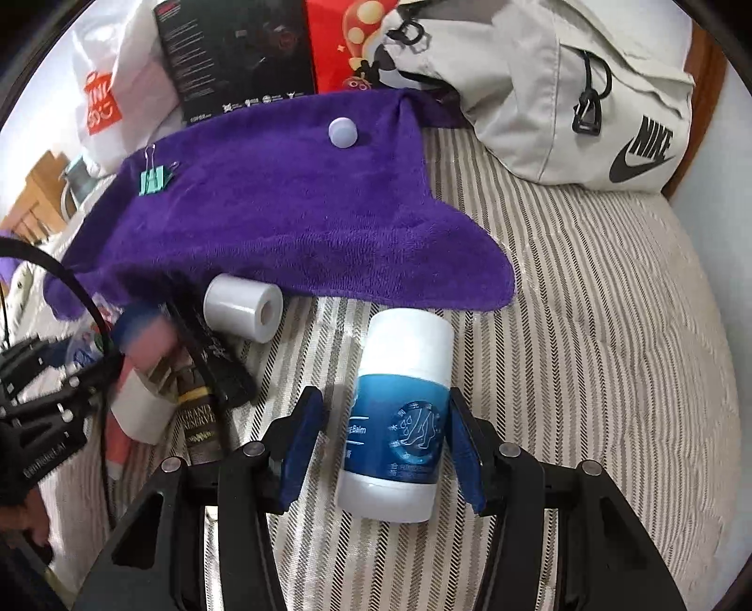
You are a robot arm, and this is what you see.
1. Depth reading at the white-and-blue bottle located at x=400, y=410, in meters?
around 0.094 m
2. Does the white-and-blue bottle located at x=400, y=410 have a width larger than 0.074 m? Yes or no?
no
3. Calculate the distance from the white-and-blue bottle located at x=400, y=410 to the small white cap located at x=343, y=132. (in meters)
around 0.214 m
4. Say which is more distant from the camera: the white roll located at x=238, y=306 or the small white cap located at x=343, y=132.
the small white cap
